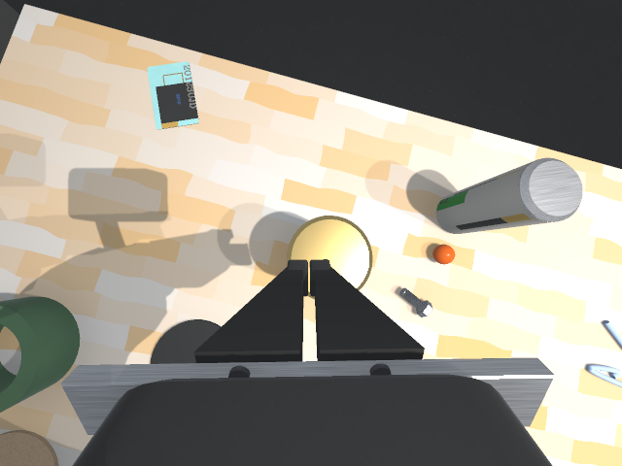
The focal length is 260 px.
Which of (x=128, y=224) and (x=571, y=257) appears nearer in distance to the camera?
(x=128, y=224)

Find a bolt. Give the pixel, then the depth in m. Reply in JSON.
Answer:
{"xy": [417, 303], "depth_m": 0.311}

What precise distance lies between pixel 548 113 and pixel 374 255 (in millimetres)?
1675

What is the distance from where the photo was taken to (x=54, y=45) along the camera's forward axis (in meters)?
0.330

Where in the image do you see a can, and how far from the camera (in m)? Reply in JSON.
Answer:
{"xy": [333, 247], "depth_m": 0.215}

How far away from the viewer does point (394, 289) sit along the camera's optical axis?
0.325 m

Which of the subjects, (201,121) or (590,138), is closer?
(201,121)

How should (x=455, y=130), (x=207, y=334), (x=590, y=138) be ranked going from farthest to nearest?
(x=590, y=138) → (x=455, y=130) → (x=207, y=334)

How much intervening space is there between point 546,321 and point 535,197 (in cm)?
23.1

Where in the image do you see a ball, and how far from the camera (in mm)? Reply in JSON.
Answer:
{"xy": [443, 254], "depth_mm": 308}

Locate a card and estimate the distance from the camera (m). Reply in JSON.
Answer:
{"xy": [172, 95], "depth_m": 0.331}

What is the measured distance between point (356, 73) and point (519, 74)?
0.871 meters

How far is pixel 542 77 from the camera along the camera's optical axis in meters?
1.354

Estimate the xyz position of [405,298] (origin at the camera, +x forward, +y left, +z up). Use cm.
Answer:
(31.3, -11.6, -8.0)

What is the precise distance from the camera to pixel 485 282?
1.087ft

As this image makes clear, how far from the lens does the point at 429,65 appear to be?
1328mm

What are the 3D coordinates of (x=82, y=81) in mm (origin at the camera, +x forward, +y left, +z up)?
(328, 293, 195)

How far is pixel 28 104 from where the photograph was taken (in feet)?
1.057

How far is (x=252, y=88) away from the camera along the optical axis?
1.108 feet

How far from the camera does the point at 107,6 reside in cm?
127.1

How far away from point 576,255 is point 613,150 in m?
1.650
